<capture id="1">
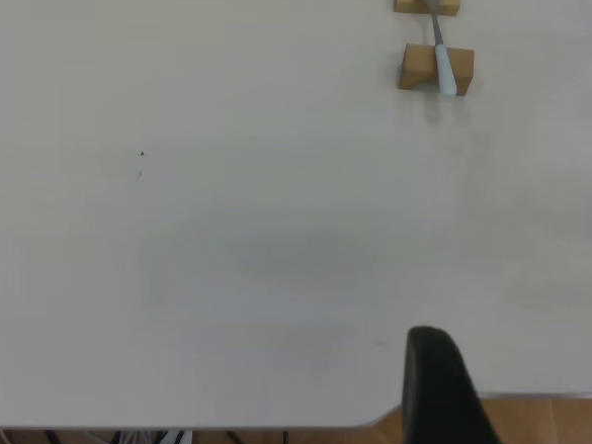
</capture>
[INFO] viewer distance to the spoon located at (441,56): 22 inches
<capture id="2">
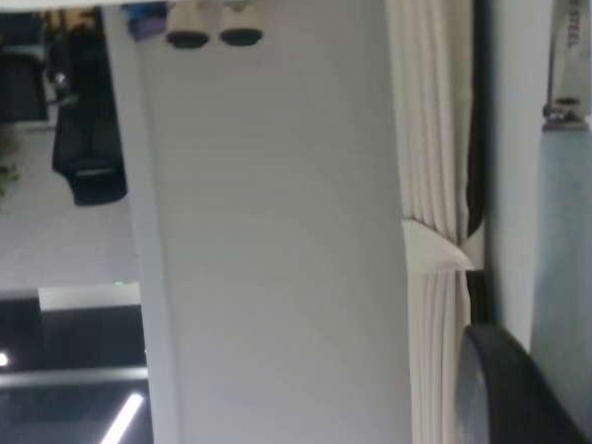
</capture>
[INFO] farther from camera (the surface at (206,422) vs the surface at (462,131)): the surface at (206,422)
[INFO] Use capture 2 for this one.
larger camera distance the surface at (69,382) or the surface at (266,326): the surface at (69,382)
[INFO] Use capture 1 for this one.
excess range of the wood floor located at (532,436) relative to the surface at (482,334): 29 inches
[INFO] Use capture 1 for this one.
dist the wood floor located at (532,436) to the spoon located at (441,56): 37 inches
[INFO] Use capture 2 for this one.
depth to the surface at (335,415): 62 inches
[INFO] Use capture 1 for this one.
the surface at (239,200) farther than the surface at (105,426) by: 3 inches
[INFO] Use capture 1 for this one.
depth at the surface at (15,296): 19 inches
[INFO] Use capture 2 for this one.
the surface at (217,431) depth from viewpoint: 63 inches
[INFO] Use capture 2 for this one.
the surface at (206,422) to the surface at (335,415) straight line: 13 inches
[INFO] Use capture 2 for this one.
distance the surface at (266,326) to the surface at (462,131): 27 inches
